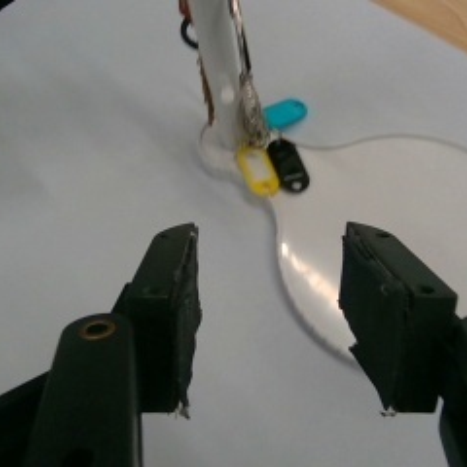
Let me know the depth of the yellow tag. Report lengths in cm. A rough figure will do. approx. 31 cm
check: width of the yellow tag < 1 cm? Answer yes or no. no
